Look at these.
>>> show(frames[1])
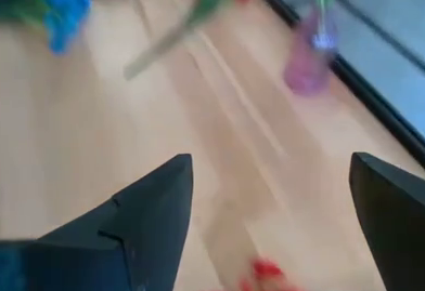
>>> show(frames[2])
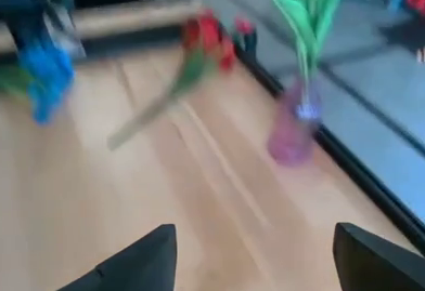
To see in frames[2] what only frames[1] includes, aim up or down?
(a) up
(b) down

(b) down

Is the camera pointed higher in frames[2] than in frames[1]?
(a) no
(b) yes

(b) yes

